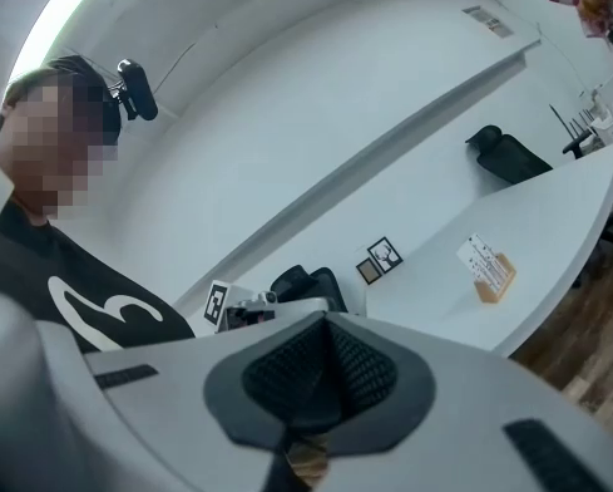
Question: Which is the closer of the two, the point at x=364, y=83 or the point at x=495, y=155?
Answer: The nearer one is the point at x=495, y=155.

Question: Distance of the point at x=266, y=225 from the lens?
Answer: The camera is 125.9 centimeters from the point at x=266, y=225.

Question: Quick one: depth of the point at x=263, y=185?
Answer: It's roughly 122.4 centimeters from the lens.

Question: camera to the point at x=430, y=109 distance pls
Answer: Approximately 94.3 centimeters.

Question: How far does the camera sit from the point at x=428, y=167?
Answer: It's roughly 102.6 centimeters from the lens.

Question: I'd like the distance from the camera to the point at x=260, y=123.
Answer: That's 121.5 centimeters.

